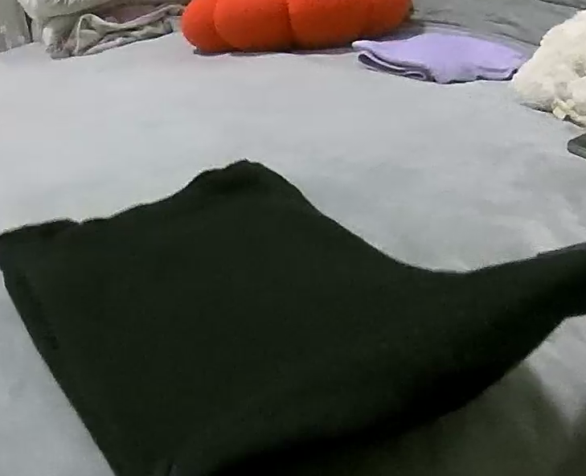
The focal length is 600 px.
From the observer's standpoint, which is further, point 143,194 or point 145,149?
point 145,149

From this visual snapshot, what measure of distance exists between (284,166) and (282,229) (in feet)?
0.512

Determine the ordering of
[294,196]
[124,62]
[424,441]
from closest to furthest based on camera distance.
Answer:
[424,441] < [294,196] < [124,62]

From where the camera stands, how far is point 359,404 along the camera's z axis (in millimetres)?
165

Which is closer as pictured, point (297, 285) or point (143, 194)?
point (297, 285)

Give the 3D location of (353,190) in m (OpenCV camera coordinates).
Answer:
(0.045, -0.035, 0.440)

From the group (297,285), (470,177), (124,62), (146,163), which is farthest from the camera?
(124,62)

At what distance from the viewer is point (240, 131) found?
22.99 inches

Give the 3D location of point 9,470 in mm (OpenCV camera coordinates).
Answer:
(-115, 94, 212)

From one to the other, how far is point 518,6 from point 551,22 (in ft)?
0.249

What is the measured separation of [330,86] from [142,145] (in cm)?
25.6

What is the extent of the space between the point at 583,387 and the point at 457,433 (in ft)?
0.260

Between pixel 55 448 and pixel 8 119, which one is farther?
pixel 8 119

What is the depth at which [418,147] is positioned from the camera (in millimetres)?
516

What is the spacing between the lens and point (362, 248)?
0.324 meters

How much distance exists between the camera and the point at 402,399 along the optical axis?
0.170 metres

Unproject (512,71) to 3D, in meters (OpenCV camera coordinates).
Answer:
(0.298, -0.229, 0.750)

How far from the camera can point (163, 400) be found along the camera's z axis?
232 millimetres

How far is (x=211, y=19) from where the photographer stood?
0.921 meters

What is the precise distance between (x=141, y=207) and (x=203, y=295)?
0.431 feet

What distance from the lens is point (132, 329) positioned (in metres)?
0.275

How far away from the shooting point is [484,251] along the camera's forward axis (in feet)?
1.169

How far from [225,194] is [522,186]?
0.746 ft
